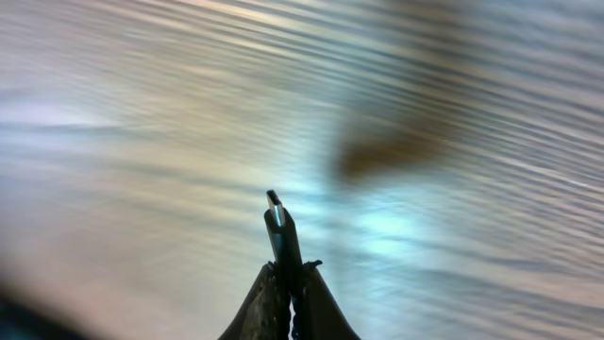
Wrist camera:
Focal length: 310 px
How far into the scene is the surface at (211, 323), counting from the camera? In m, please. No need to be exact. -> Estimated at 0.19 m.
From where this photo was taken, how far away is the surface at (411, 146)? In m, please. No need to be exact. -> Estimated at 0.10 m.
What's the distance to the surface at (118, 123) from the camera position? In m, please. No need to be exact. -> About 0.14 m.
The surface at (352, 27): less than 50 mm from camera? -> no
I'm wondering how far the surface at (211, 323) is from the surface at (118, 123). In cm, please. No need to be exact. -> It's about 13 cm.
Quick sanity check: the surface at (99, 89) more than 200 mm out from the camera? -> no
